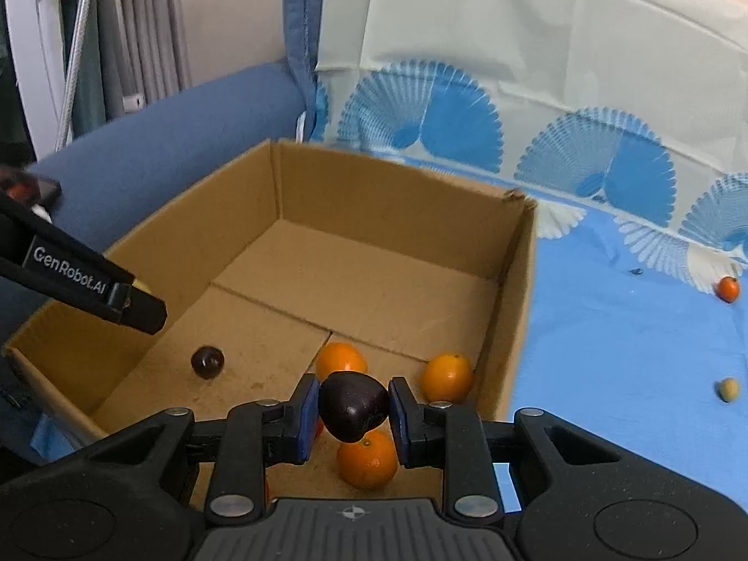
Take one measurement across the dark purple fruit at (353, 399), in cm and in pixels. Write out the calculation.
Real size ≈ 2.3 cm
Edge pixels: (323, 423), (378, 381)
Size in pixels = √((378 - 323)² + (423 - 381)²) = 69 px
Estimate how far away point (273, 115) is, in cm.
56.0
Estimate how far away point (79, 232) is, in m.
0.300
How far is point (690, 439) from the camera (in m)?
0.277
